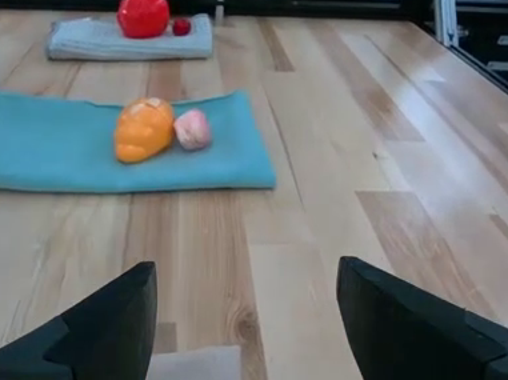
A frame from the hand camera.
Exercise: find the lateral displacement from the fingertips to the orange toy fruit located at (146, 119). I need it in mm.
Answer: 56 millimetres to the left
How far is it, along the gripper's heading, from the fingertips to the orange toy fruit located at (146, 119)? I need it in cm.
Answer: around 22.9 centimetres
